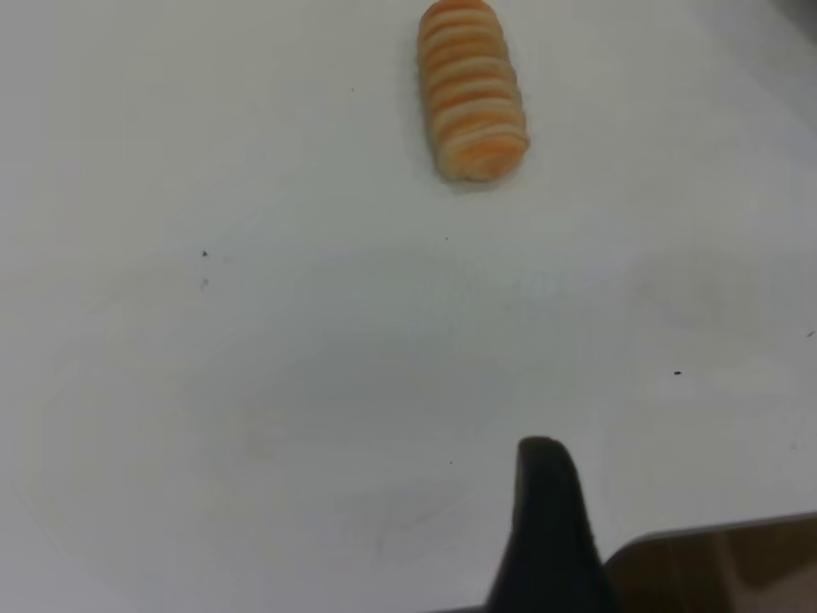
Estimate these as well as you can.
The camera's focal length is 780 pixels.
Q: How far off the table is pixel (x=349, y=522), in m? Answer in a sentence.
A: Its height is 0.00 m.
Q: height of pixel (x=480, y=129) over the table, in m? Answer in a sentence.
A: It's 0.04 m up.
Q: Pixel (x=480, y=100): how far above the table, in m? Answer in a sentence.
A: It's 0.04 m up.
